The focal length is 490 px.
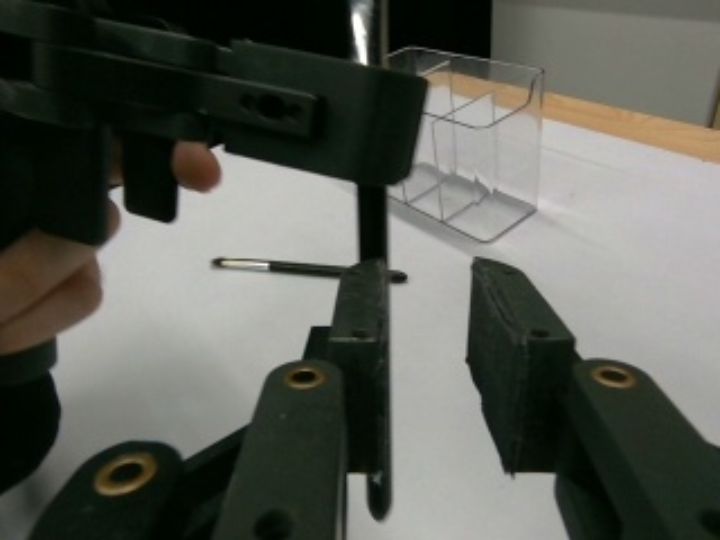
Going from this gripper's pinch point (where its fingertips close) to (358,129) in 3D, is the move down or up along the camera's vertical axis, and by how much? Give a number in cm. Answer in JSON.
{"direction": "up", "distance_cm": 3.6}

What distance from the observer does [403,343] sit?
0.28 metres

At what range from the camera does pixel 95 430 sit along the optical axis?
0.27m

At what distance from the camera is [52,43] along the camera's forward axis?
0.09 metres

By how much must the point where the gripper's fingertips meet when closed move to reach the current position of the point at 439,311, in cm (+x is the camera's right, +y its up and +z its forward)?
(3.4, -1.9, 18.1)

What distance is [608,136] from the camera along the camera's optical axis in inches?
16.39

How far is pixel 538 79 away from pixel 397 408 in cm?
21.0

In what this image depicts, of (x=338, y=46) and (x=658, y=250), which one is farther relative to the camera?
(x=338, y=46)

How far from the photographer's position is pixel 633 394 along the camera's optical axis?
64mm

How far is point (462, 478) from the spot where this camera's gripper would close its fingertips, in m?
0.14

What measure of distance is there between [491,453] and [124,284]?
29.4 cm

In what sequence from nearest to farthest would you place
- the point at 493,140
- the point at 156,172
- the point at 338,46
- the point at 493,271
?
1. the point at 493,271
2. the point at 156,172
3. the point at 493,140
4. the point at 338,46

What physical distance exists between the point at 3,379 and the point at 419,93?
158mm

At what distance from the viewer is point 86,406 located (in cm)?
29.0

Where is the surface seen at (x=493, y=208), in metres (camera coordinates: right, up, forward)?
(0.090, 0.042, 0.325)

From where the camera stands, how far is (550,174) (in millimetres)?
386

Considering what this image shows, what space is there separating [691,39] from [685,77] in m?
0.10

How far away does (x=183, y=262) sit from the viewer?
0.39 meters

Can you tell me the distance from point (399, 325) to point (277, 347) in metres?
0.07

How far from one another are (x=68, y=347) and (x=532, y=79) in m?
0.35

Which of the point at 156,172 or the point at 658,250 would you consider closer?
the point at 156,172

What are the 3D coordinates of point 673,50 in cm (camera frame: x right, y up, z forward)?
(83.2, 58.2, 124.1)

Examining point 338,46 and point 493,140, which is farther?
point 338,46

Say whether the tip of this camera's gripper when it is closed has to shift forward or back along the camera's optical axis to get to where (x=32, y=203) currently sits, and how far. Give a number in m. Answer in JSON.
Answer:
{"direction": "forward", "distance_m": 0.027}

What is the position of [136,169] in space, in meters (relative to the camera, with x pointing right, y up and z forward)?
(-0.068, 0.030, 0.152)

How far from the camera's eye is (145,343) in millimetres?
322

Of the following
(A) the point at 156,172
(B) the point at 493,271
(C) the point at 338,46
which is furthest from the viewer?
(C) the point at 338,46
